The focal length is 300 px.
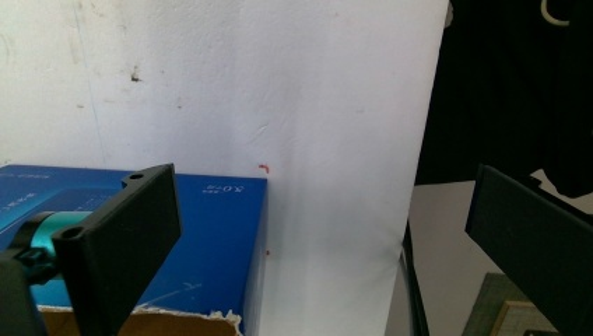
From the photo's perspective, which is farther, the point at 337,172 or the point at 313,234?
the point at 313,234

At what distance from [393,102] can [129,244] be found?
24.6cm

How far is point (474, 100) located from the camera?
1.146 ft

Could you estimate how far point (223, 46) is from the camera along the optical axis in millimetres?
250

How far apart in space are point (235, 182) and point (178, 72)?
10.6 centimetres

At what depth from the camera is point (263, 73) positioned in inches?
10.13

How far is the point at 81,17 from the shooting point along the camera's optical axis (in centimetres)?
24.0

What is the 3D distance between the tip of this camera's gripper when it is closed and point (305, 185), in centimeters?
18.0

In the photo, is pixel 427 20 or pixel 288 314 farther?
pixel 288 314

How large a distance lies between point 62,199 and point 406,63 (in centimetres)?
29.2

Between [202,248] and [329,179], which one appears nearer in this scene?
[202,248]

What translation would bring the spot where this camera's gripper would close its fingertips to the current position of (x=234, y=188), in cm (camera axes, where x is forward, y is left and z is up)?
(15.0, 6.4, -1.0)

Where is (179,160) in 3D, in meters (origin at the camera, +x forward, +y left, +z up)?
(0.282, 0.109, 0.007)

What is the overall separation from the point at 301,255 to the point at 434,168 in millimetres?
207

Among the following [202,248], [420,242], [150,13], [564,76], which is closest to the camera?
[202,248]

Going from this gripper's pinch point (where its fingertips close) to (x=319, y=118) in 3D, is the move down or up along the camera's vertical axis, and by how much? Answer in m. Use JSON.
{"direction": "up", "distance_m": 0.052}

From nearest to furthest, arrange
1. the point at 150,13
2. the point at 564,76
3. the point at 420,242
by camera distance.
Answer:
the point at 150,13, the point at 564,76, the point at 420,242

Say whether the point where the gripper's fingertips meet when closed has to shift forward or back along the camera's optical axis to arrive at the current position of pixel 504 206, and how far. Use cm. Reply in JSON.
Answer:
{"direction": "back", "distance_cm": 2.8}

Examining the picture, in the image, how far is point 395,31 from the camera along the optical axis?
248 millimetres

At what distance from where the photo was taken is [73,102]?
0.262 m

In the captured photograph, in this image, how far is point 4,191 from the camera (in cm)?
23.1

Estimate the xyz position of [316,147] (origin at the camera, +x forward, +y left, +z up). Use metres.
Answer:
(0.280, -0.018, 0.019)

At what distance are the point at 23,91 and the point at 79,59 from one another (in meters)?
0.060

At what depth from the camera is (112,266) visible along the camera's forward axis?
63 mm

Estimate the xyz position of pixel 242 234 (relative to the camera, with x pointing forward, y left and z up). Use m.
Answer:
(0.201, 0.036, -0.044)

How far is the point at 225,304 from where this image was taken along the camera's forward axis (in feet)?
0.474

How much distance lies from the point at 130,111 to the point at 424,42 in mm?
259
